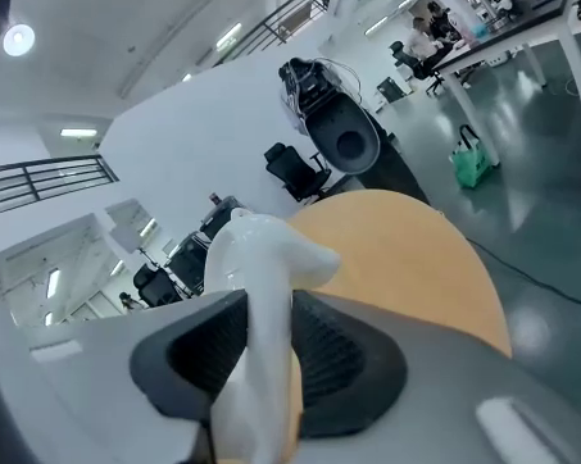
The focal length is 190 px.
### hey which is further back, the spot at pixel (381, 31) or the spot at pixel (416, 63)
The spot at pixel (381, 31)

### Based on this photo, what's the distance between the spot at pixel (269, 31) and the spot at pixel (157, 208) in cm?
Around 413 cm

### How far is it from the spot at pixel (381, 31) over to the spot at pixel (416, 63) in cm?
Around 264 cm

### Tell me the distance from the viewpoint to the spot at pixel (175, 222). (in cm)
Around 280 cm

